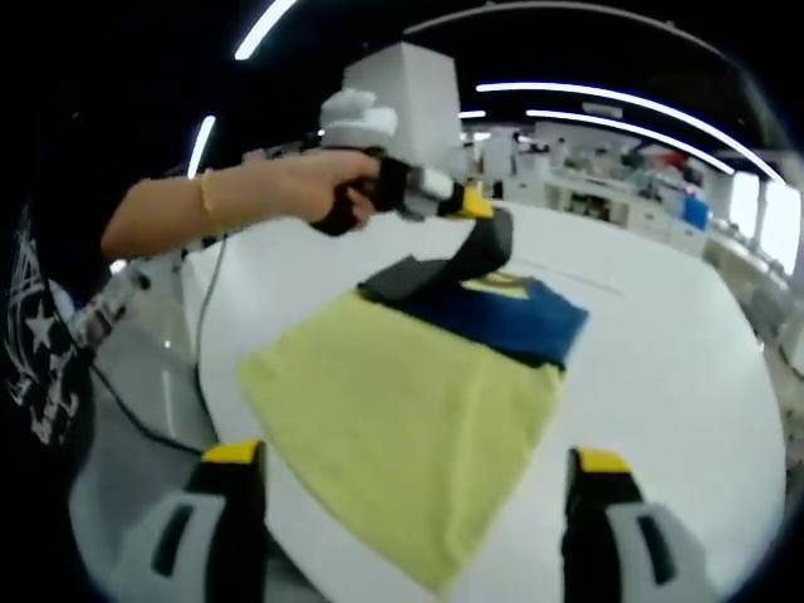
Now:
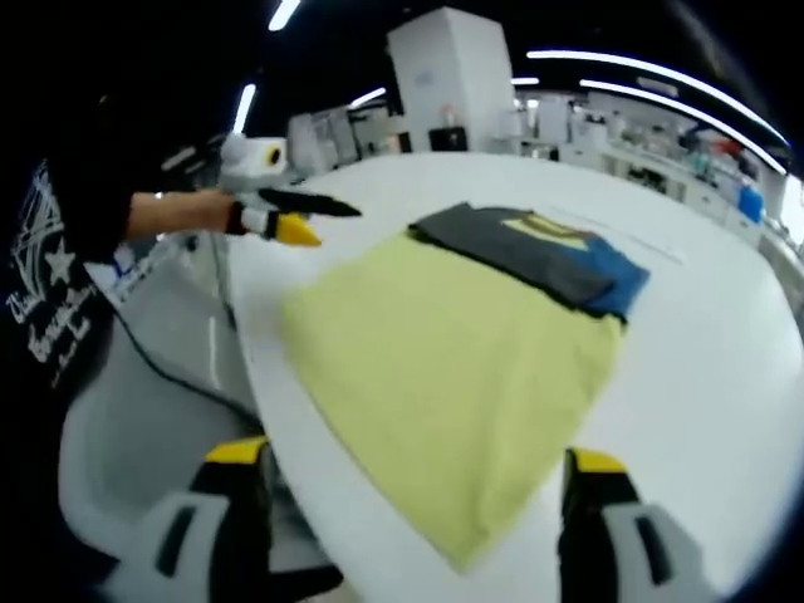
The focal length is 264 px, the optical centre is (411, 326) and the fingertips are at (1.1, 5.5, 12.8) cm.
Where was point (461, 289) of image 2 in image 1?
[409, 350]
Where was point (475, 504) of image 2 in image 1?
[441, 538]
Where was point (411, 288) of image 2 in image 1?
[363, 351]
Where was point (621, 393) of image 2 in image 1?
[562, 434]
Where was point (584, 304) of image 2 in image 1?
[524, 355]
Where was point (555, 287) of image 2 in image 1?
[496, 340]
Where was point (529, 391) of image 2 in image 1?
[477, 441]
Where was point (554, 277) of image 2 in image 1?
[495, 330]
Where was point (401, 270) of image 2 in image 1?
[352, 333]
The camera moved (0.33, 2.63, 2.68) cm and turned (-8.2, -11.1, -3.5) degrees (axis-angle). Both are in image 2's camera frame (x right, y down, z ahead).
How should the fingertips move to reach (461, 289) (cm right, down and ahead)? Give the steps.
Match in image 1: (409, 350)
Lens distortion: small
Corrected for the turn = (409, 350) rotated by (8.2, 11.1, 3.5) degrees = (460, 314)
Parallax in y = 314 - 289 = 25 px
Pixels from centre = 314 - 326 = -12 px
Depth = (focal length * move down - pixels from centre * move ahead) / parallax = (264 * 2.63 - (-12) * 2.68) / 25 = (694.32 - (-32.16)) / 25 = 726.48 / 25 = 29.1 cm
Right of the camera = (x - centre x) * depth / focal length = (461 - 411) * 29.1 / 264 = 5.5 cm
Down from the camera = (y - centre y) * depth / focal length = (289 - 326) * 29.1 / 264 = -4.1 cm
Offset = (right, down, depth) - fingertips = (5.5, -4.1, 29.1) - (1.1, 5.5, 12.8) = (4.4, -9.6, 16.3) cm
Is that point where the fingertips would close? no
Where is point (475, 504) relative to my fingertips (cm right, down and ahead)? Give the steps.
Match in image 1: (441, 538)
Lens distortion: too large to triangulate
Estimated depth ~ 13.0 cm
Right of the camera ~ 3.9 cm
Down from the camera ~ 10.8 cm
Offset = (right, down, depth) - fingertips = (3.9, 10.8, 13.0) - (1.1, 5.5, 12.8) = (2.8, 5.3, 0.2) cm
Is that point where the fingertips would close? no
